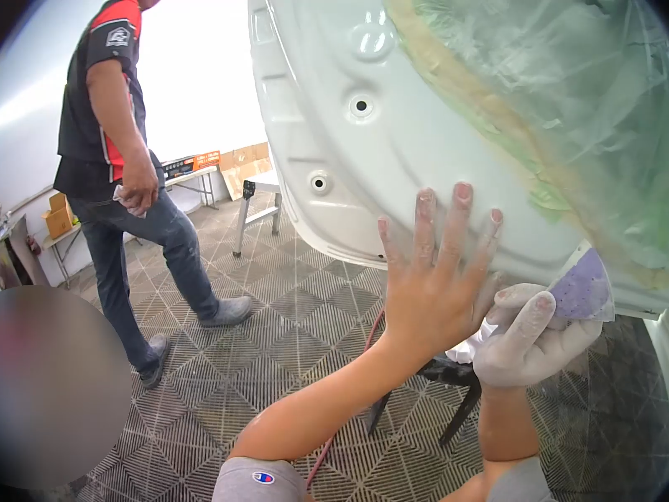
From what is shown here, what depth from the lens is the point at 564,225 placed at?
0.500 ft

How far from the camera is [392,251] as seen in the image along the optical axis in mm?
220

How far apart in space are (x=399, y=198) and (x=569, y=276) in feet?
0.47

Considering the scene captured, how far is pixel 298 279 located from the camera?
4.677ft

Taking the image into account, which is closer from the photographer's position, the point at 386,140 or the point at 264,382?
the point at 386,140

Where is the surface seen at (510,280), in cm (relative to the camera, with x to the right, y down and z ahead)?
(16.0, 2.6, 19.2)

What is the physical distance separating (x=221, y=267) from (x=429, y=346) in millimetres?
1553

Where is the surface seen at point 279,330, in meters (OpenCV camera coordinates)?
(-0.246, 0.349, 1.073)

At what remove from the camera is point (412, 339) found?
0.22 m

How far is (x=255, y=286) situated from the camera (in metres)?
1.36

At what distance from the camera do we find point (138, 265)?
1.59 m

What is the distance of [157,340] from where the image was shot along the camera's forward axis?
89.2cm

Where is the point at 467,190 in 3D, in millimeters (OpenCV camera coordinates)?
(98, -45, 168)

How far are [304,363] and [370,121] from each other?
0.92 m

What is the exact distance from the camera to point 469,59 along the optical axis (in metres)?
0.12

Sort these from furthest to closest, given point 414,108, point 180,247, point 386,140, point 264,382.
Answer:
1. point 264,382
2. point 180,247
3. point 386,140
4. point 414,108

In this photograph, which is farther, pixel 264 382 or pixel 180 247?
pixel 264 382

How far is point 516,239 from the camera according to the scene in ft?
0.58

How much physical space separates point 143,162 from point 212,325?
2.815 ft

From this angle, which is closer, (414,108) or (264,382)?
(414,108)

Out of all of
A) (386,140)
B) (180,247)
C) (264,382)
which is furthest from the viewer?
(264,382)

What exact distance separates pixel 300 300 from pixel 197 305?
51.8 cm

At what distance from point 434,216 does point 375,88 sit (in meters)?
0.11
